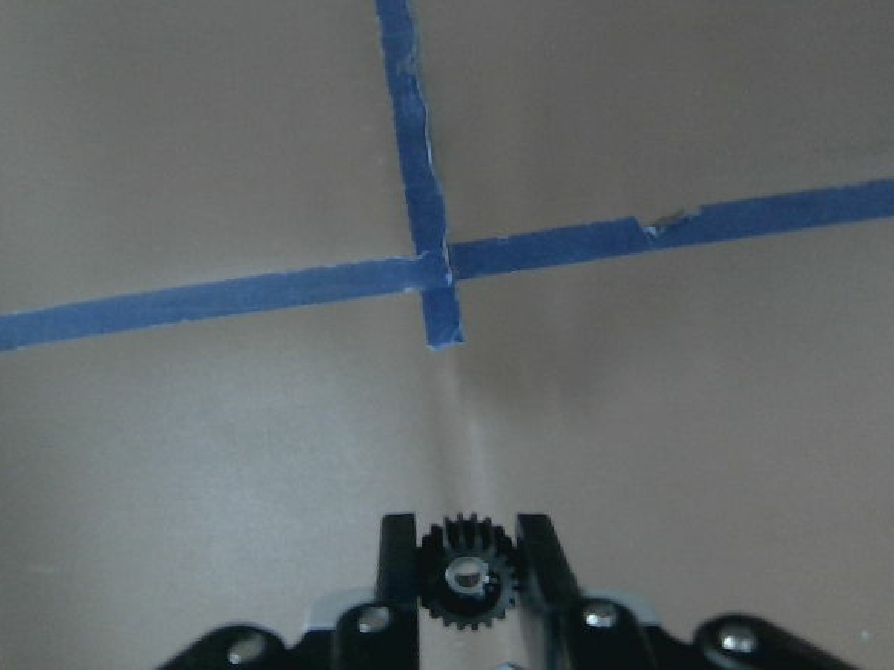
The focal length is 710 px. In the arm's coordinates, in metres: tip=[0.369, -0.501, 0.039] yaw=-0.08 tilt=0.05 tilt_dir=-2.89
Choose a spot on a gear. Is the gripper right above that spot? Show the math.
Gear: at (468, 586)
Where the gripper would land: (465, 558)
Error right in the image ≈ 0.001 m
Error up in the image ≈ 0.002 m
Image right, in the arm's axes = (cos(yaw), sin(yaw)) = (cos(-0.08), sin(-0.08)) = (0.997, -0.080)
Image up, in the arm's axes = (-sin(yaw), cos(yaw)) = (0.080, 0.997)
Move = error right × image right + error up × image up = 0.001 × (0.997, -0.080) + 0.002 × (0.080, 0.997) = (0.001, 0.002) m
New position = tip + move = (0.369, -0.501) + (0.001, 0.002) = (0.370, -0.499) m
Distance to move = √(0.001² + 0.002²) = 0.002 m
Lined up (within 0.02 m)? 0.002 < 0.02, so yes
